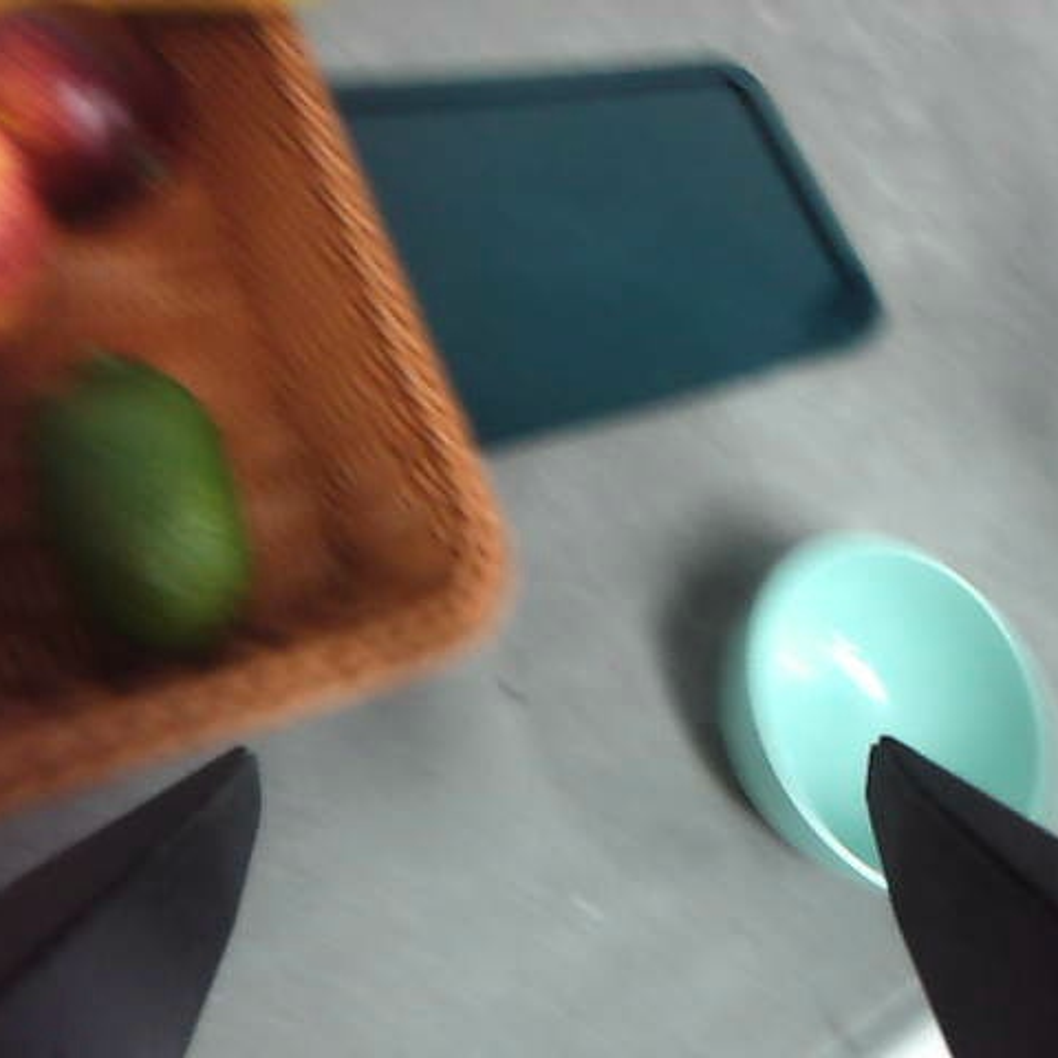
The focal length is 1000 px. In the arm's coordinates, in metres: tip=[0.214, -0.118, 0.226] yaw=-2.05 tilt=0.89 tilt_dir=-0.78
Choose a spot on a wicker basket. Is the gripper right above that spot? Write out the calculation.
Wicker basket: pixel (397, 441)
Spot straight below the gripper: (336, 937)
Error right in the picture ≈ -0.003 m
Error up in the picture ≈ 0.140 m
Picture right, in the arm's axes = (cos(yaw), sin(yaw)) = (cos(-2.05), sin(-2.05)) = (-0.461, -0.887)
Picture up, in the arm's axes = (-sin(yaw), cos(yaw)) = (0.887, -0.461)
Move = error right · picture right + error up · picture up = -0.003 · (-0.461, -0.887) + 0.140 · (0.887, -0.461) = (0.126, -0.062) m
New position = tip + move = (0.214, -0.118) + (0.126, -0.062) = (0.340, -0.180) m
Length of the move = √(0.126² + (-0.062)²) = 0.140 m
Lined up (within 0.02 m)? 0.140 ≥ 0.02, so no
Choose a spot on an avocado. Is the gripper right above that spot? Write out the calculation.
Avocado: pixel (146, 503)
Spot straight below the gripper: (336, 937)
Error right in the picture ≈ -0.069 m
Error up in the picture ≈ 0.098 m
Picture right, in the arm's axes = (cos(yaw), sin(yaw)) = (cos(-2.05), sin(-2.05)) = (-0.461, -0.887)
Picture up, in the arm's axes = (-sin(yaw), cos(yaw)) = (0.887, -0.461)
Move = error right · picture right + error up · picture up = -0.069 · (-0.461, -0.887) + 0.098 · (0.887, -0.461) = (0.119, 0.016) m
New position = tip + move = (0.214, -0.118) + (0.119, 0.016) = (0.333, -0.102) m
Length of the move = √(0.119² + 0.016²) = 0.120 m
Lined up (within 0.02 m)? 0.120 ≥ 0.02, so no
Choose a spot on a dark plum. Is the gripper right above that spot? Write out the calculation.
Dark plum: pixel (65, 113)
Spot straight below the gripper: (336, 937)
Error right in the picture ≈ -0.112 m
Error up in the picture ≈ 0.217 m
Picture right, in the arm's axes = (cos(yaw), sin(yaw)) = (cos(-2.05), sin(-2.05)) = (-0.461, -0.887)
Picture up, in the arm's axes = (-sin(yaw), cos(yaw)) = (0.887, -0.461)
Move = error right · picture right + error up · picture up = -0.112 · (-0.461, -0.887) + 0.217 · (0.887, -0.461) = (0.244, -0.001) m
New position = tip + move = (0.214, -0.118) + (0.244, -0.001) = (0.458, -0.119) m
Length of the move = √(0.244² + (-0.001)²) = 0.244 m
Lined up (within 0.02 m)? 0.244 ≥ 0.02, so no
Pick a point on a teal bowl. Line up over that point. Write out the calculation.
Teal bowl: pixel (893, 695)
Spot straight below the gripper: (336, 937)
Error right in the picture ≈ 0.212 m
Error up in the picture ≈ 0.095 m
Picture right, in the arm's axes = (cos(yaw), sin(yaw)) = (cos(-2.05), sin(-2.05)) = (-0.461, -0.887)
Picture up, in the arm's axes = (-sin(yaw), cos(yaw)) = (0.887, -0.461)
Move = error right · picture right + error up · picture up = 0.212 · (-0.461, -0.887) + 0.095 · (0.887, -0.461) = (-0.013, -0.232) m
New position = tip + move = (0.214, -0.118) + (-0.013, -0.232) = (0.201, -0.350) m
Length of the move = √((-0.013)² + (-0.232)²) = 0.232 m
Lined up before the move (within 0.02 m)? 0.232 ≥ 0.02, so no
